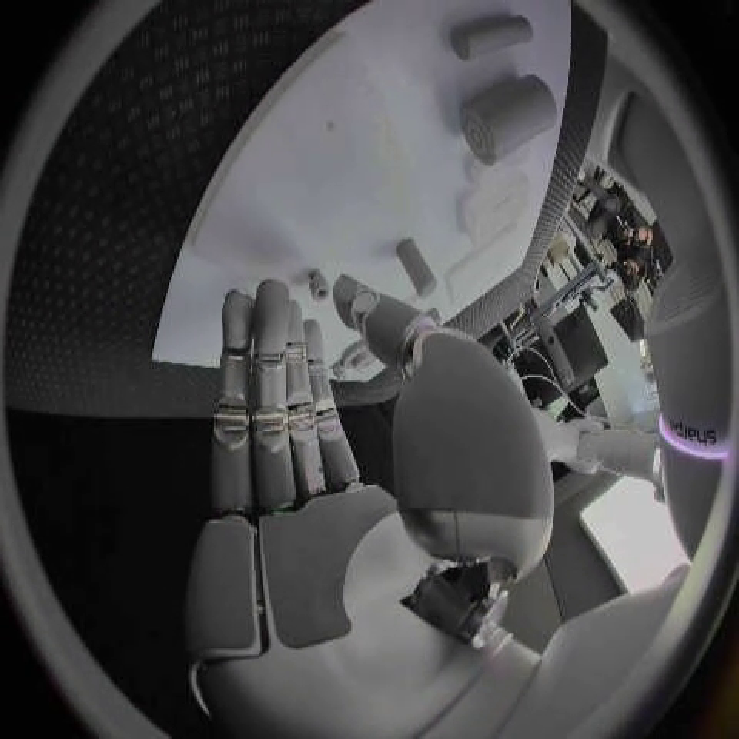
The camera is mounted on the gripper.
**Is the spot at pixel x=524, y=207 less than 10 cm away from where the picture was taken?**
No.

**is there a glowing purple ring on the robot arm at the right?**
yes, there's a purple light ring around it.

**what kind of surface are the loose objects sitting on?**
they're on a smooth, pale white tabletop.

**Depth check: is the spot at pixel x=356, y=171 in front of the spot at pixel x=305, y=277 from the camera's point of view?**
Yes.

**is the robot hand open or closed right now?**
it's open, with its fingers stretched out.

